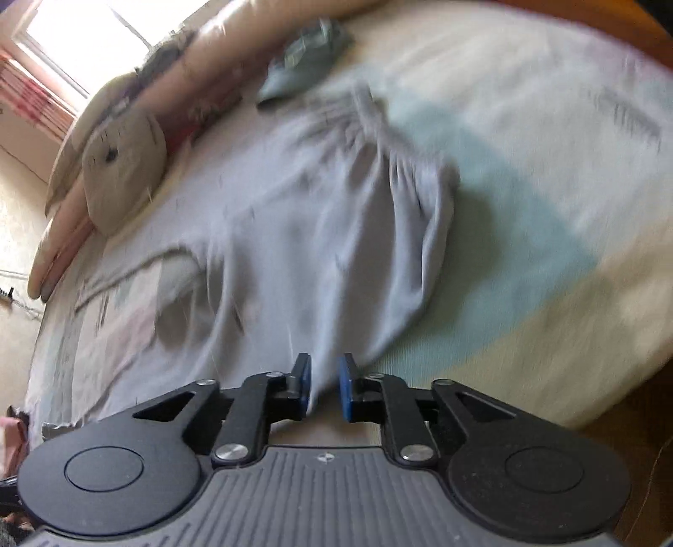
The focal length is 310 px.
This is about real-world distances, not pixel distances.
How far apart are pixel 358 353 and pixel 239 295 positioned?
13.9 cm

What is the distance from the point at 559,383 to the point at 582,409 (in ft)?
0.070

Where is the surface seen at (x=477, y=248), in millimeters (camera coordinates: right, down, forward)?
(98, -28, 188)

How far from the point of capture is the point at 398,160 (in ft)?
0.798

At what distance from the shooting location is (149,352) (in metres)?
0.338

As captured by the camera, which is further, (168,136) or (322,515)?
(168,136)

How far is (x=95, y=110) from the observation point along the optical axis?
26.62 inches

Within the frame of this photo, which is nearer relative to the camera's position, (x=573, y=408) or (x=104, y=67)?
(x=573, y=408)

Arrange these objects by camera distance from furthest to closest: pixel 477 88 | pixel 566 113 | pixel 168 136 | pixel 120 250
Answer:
pixel 168 136, pixel 120 250, pixel 477 88, pixel 566 113

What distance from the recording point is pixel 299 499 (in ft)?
0.146

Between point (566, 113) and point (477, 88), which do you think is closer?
point (566, 113)

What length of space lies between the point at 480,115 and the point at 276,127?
0.309 metres

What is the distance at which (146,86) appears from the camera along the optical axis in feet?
2.153

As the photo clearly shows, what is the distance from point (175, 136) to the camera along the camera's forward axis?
728mm

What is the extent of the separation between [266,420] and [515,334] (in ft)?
0.486

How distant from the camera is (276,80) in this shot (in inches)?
18.69

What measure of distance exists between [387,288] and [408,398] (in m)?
0.137

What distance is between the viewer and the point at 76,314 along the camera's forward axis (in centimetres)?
62.4

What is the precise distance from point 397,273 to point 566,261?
0.384 ft

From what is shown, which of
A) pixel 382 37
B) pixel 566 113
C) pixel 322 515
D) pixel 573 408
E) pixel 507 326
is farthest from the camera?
pixel 382 37

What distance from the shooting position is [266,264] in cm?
28.8

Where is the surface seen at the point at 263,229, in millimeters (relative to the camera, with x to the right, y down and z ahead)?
(-66, -61, 311)

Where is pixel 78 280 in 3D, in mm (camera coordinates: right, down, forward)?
(-783, -32, 756)
